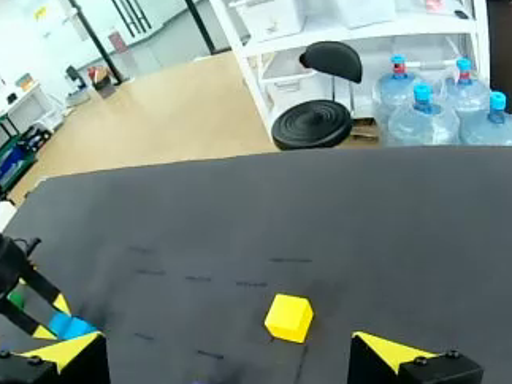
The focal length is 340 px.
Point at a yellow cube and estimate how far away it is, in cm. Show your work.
Pixel: (290, 314)
Edges: (281, 339), (296, 297)
Size in the image = sqrt((296 - 281)**2 + (339 - 297)**2) = 45 px
Actual size ~ 3.9 cm
Distance = focal length * actual size / size in the image = 340 * 3.9 / 45 = 29.5 cm
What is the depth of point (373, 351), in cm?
8.6
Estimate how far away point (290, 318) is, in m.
0.272
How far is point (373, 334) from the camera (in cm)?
25.7
